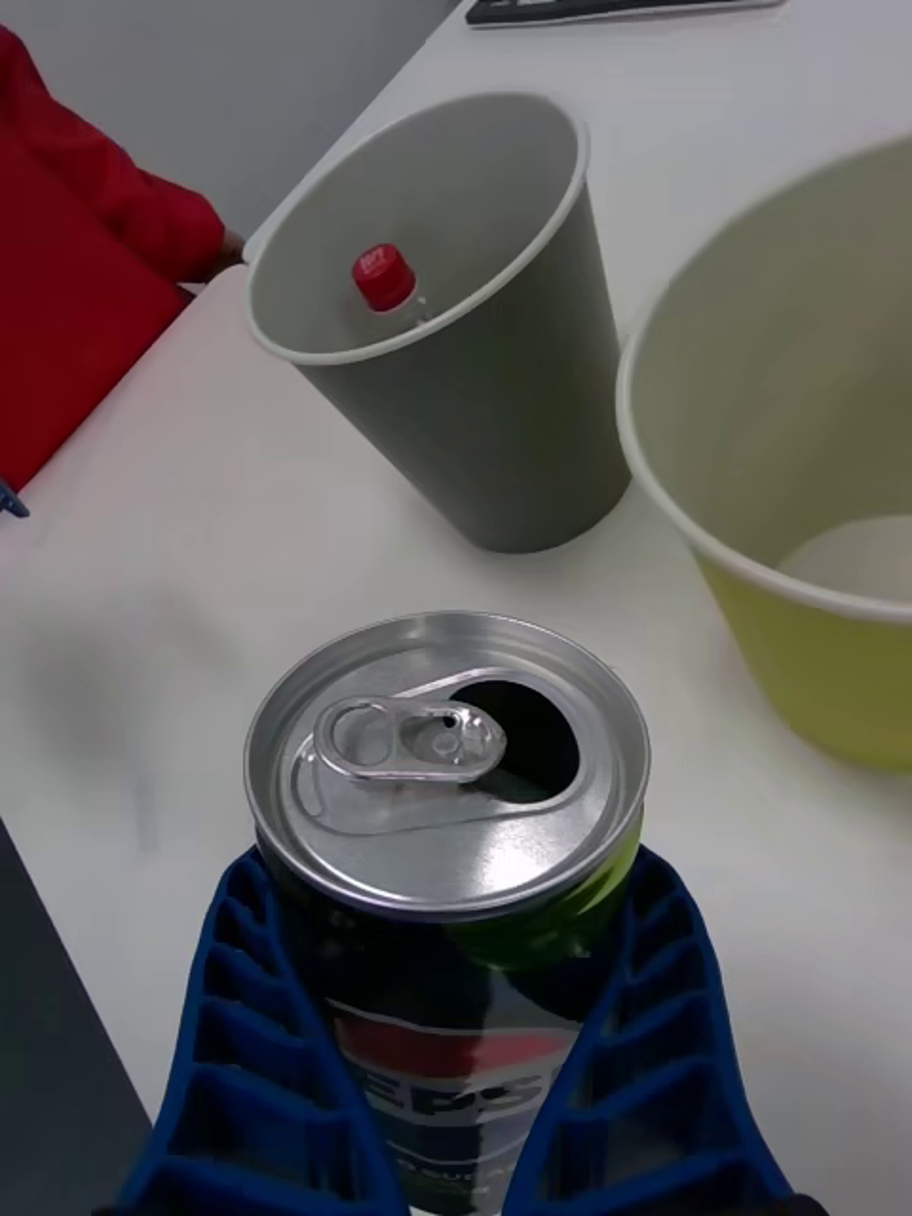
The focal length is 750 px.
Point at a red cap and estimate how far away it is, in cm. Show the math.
Position in the image: (382, 276)
Edge pixels: (367, 249), (399, 305)
Span in pixels = sqrt((399 - 367)^2 + (305 - 249)^2) = 64 px
Real span ≈ 3.6 cm
Depth = focal length * real span / span in pixels = 750 * 3.6 / 64 = 42.2 cm
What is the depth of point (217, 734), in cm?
58.8
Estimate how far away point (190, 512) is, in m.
0.74
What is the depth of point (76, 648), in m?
0.71
